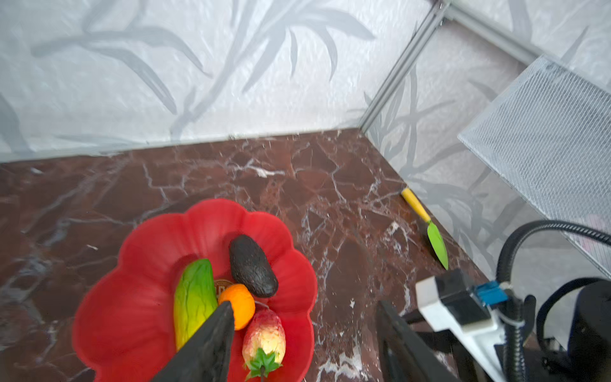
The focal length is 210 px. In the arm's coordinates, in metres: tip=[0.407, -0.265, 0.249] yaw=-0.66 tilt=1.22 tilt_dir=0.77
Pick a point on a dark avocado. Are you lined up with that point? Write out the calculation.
Dark avocado: pixel (253, 265)
Where the gripper would land if lowered vertically: (229, 366)
Error right in the image ≈ 0.003 m
Error up in the image ≈ 0.100 m
Image right, in the arm's axes = (cos(yaw), sin(yaw)) = (cos(-0.66), sin(-0.66)) = (0.790, -0.613)
Image up, in the arm's axes = (-sin(yaw), cos(yaw)) = (0.613, 0.790)
Move = error right * image right + error up * image up = 0.003 * (0.790, -0.613) + 0.100 * (0.613, 0.790) = (0.064, 0.077) m
New position = tip + move = (0.407, -0.265) + (0.064, 0.077) = (0.471, -0.188) m
Distance to move = sqrt(0.064^2 + 0.077^2) = 0.100 m
Lined up (within 0.02 m)? 0.100 >= 0.02, so no
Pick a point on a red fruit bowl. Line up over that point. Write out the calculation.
Red fruit bowl: pixel (139, 307)
Where the gripper would land if lowered vertically: (229, 366)
Error right in the image ≈ -0.115 m
Error up in the image ≈ 0.046 m
Image right, in the arm's axes = (cos(yaw), sin(yaw)) = (cos(-0.66), sin(-0.66)) = (0.790, -0.613)
Image up, in the arm's axes = (-sin(yaw), cos(yaw)) = (0.613, 0.790)
Move = error right * image right + error up * image up = -0.115 * (0.790, -0.613) + 0.046 * (0.613, 0.790) = (-0.063, 0.107) m
New position = tip + move = (0.407, -0.265) + (-0.063, 0.107) = (0.344, -0.158) m
Distance to move = sqrt((-0.063)^2 + 0.107^2) = 0.124 m
Lined up before moving (within 0.02 m)? 0.124 >= 0.02, so no
